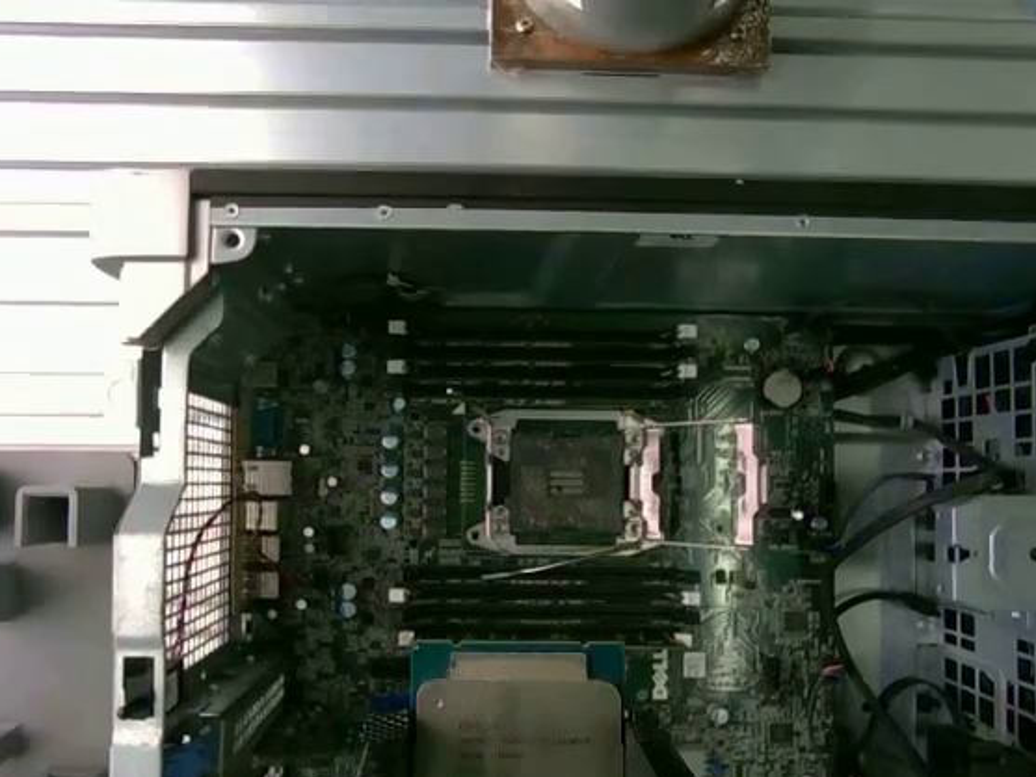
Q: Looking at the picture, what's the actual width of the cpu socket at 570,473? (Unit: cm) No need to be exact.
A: 9 centimetres
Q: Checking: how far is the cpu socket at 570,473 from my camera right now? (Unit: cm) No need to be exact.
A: 38 centimetres
